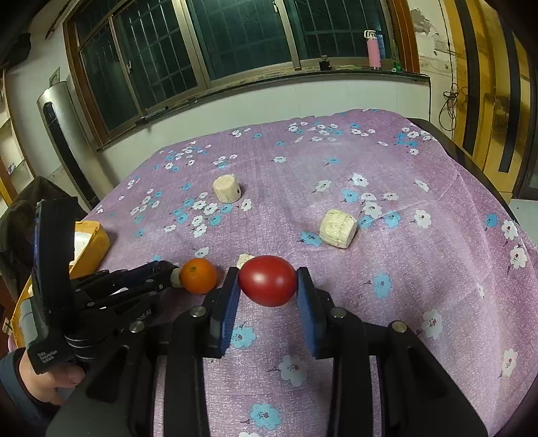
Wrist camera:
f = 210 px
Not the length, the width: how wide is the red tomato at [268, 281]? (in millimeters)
30 millimeters
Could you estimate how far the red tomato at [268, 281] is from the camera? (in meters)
0.10 meters
